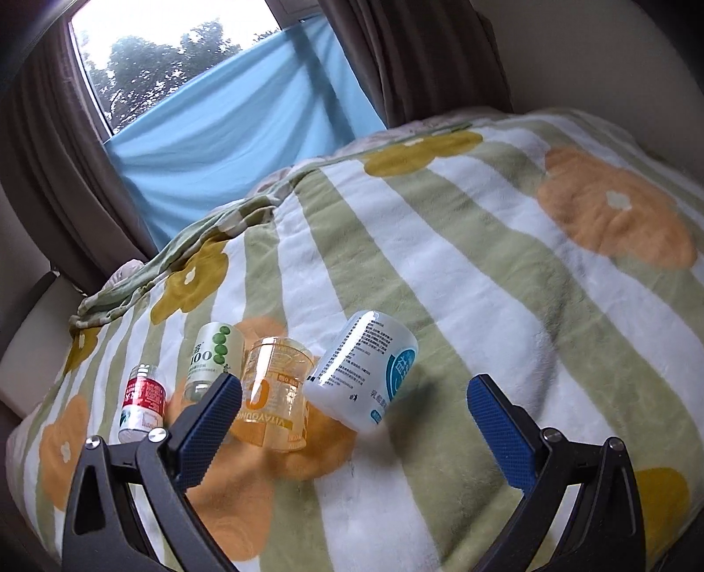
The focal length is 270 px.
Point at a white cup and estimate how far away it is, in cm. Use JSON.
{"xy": [353, 384], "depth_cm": 16.4}
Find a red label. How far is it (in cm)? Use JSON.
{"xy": [145, 392], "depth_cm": 26.2}
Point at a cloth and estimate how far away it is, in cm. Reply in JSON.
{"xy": [536, 251], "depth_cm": 22.4}
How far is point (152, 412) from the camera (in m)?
0.247
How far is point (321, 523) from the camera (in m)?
0.142
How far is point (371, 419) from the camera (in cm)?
16.3
